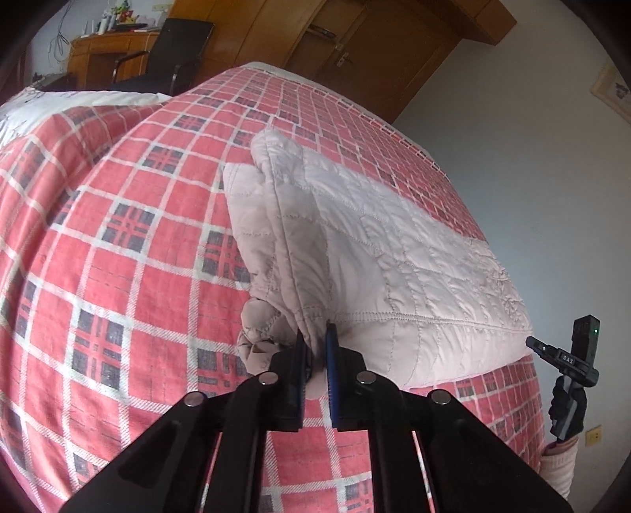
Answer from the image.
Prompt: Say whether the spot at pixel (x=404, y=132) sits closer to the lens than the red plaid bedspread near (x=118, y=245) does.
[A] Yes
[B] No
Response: [B] No

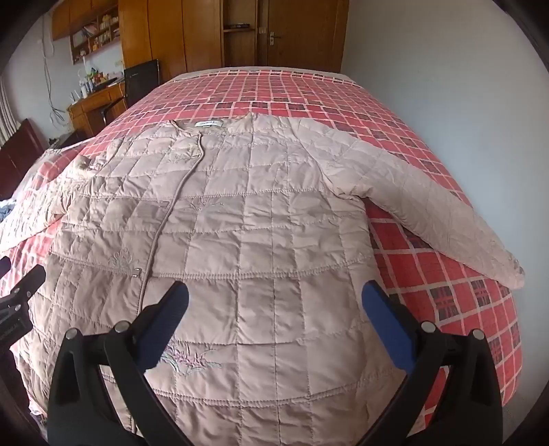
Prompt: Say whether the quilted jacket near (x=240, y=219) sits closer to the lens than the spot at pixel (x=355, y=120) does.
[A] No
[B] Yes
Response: [B] Yes

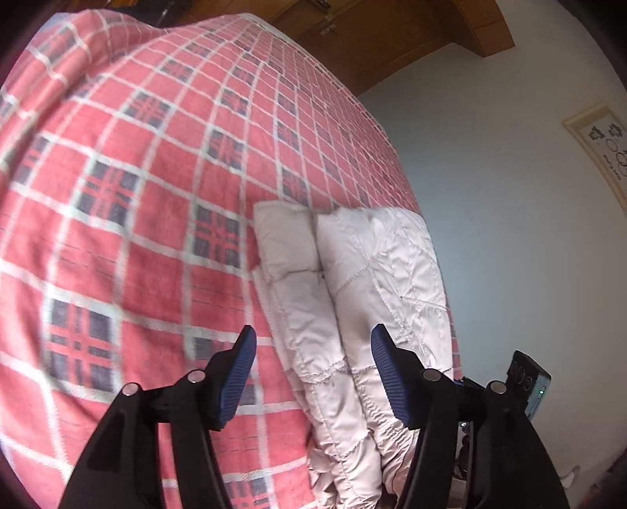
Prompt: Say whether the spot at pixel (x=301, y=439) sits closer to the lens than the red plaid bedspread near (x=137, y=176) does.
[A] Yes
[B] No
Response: [B] No

